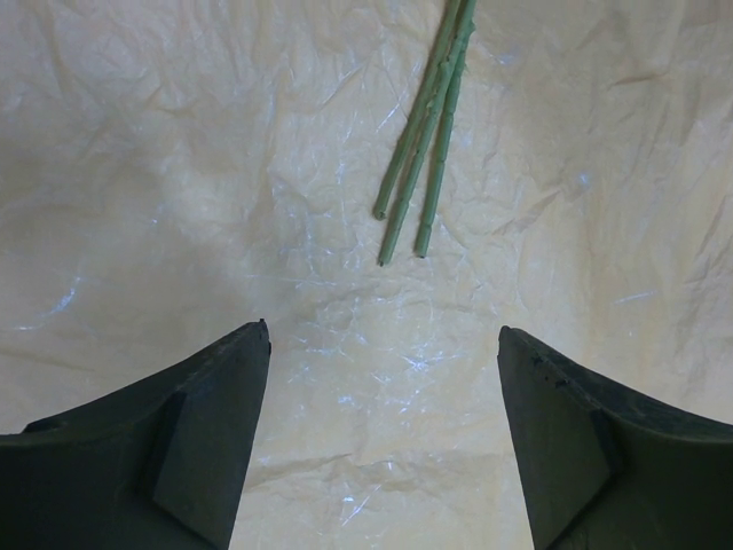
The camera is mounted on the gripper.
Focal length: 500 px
Q1. How far is the paper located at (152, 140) from my fingertips? Measure in m. Round it. Digits only.
A1. 0.11

